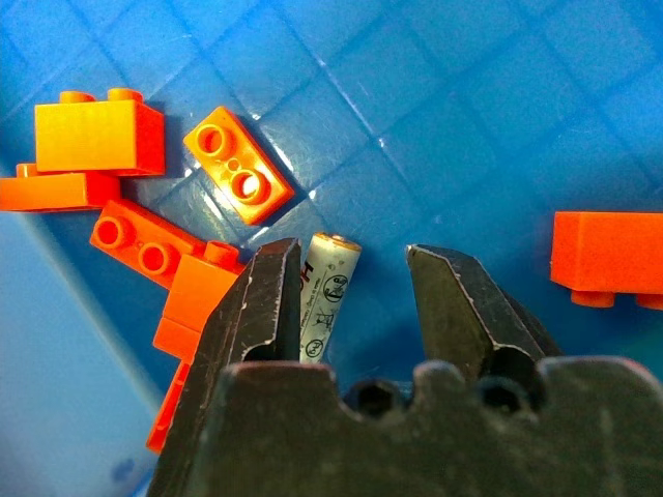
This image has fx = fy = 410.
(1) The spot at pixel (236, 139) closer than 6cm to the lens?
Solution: No.
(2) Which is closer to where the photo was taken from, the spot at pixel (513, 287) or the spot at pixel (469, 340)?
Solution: The spot at pixel (469, 340).
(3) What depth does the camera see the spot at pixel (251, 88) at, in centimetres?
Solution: About 12.4cm.
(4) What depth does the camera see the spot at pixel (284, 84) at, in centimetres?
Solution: About 12.3cm.
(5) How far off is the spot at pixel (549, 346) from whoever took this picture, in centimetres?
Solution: About 6.9cm.
